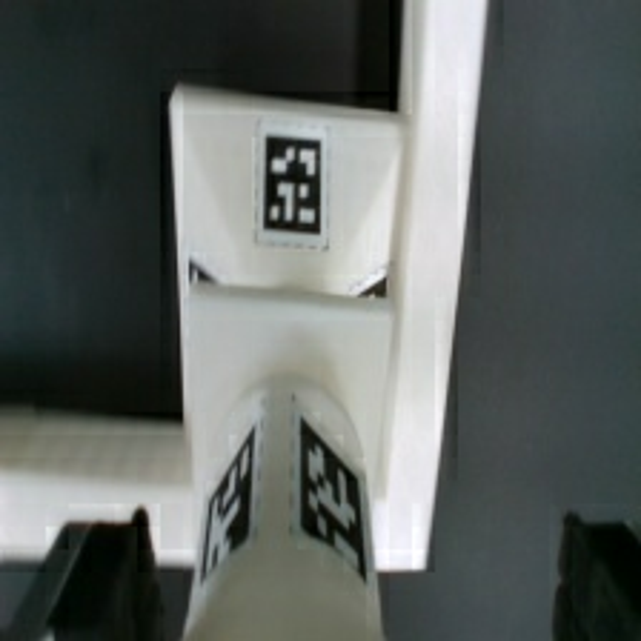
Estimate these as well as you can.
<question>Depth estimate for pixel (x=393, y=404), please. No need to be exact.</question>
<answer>7 inches</answer>
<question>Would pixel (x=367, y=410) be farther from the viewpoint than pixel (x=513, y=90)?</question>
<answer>no</answer>
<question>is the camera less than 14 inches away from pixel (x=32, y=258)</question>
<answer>yes</answer>
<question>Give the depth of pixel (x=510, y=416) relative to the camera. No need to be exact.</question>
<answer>9 inches</answer>
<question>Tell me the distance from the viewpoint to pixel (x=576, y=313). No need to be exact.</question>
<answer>8 inches</answer>
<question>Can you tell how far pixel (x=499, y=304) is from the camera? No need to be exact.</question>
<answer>8 inches</answer>
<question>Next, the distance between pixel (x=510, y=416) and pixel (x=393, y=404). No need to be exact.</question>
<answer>3 inches</answer>
